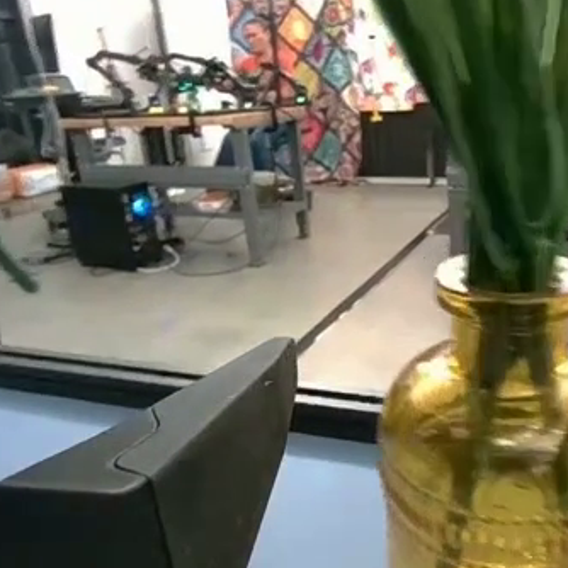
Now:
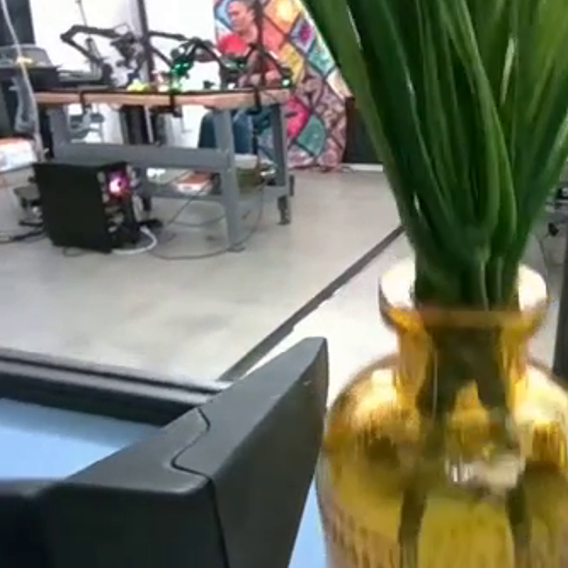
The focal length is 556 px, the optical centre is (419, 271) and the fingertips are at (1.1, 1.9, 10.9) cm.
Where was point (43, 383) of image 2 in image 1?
[89, 379]
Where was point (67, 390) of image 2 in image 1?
[111, 385]
